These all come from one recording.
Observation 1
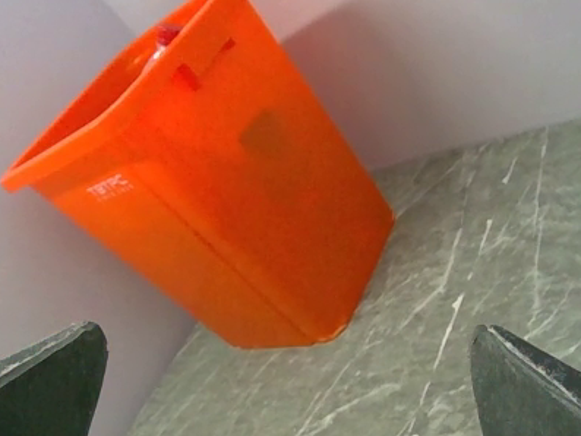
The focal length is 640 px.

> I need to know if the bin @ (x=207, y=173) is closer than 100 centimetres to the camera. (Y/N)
Y.
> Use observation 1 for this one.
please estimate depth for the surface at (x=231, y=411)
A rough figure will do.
81 centimetres.
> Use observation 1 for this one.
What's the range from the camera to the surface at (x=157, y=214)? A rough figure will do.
69 centimetres.
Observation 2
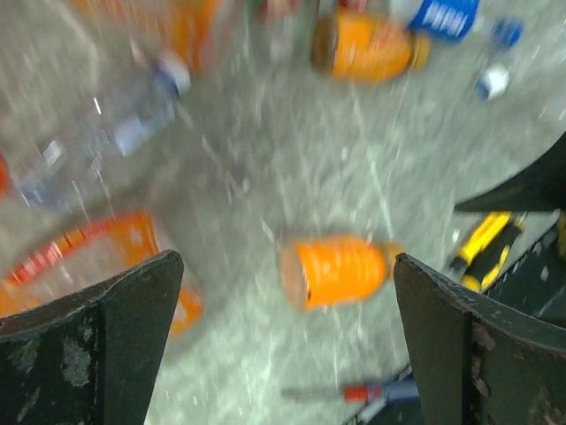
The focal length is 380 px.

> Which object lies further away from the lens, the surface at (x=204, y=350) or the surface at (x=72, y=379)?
The surface at (x=204, y=350).
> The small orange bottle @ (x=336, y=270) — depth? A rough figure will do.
33 centimetres.
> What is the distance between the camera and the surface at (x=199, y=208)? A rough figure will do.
38 centimetres.
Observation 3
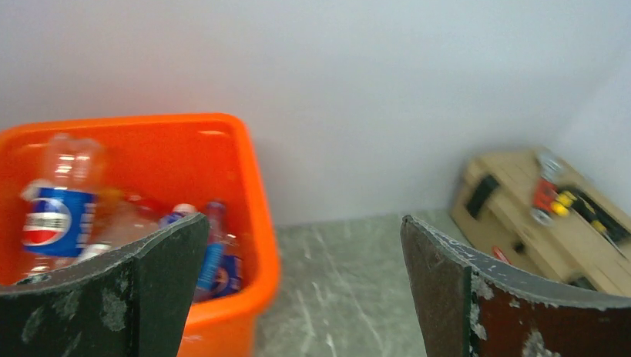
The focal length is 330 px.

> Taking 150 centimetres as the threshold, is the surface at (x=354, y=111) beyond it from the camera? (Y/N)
N.
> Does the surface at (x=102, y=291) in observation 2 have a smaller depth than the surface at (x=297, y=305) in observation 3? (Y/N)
Y.
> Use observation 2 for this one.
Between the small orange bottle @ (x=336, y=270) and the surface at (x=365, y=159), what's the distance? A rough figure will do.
14 centimetres.
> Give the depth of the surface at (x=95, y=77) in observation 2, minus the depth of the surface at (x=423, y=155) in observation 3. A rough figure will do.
-40 centimetres.
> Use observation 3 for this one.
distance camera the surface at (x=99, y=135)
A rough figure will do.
43 centimetres.
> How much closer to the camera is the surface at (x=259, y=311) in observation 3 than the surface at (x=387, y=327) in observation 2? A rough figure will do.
11 centimetres.
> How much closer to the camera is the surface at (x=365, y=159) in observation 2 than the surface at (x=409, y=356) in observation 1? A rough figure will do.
26 centimetres.
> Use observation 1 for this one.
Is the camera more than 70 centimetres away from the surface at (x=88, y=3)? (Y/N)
Y.
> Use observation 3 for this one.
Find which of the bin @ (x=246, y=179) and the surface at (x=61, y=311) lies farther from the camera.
The bin @ (x=246, y=179).
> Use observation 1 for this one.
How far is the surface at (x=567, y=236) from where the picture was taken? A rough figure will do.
65 centimetres.
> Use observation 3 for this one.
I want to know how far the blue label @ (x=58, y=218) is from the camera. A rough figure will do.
37 centimetres.
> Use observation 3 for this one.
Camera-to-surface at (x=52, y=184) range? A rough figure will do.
39 centimetres.
